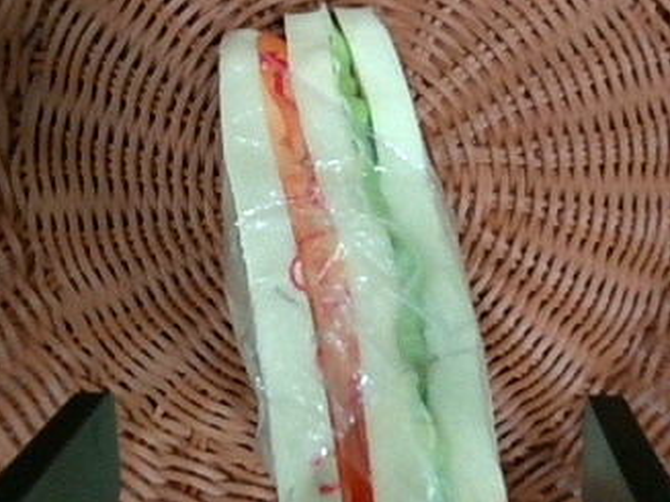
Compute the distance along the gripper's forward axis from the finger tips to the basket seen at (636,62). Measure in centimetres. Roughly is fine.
9 cm

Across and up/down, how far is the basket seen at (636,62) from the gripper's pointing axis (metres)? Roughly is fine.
0.08 m right, 0.07 m up

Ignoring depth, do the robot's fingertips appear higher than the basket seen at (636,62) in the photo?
no

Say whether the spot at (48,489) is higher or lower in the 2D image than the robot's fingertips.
lower

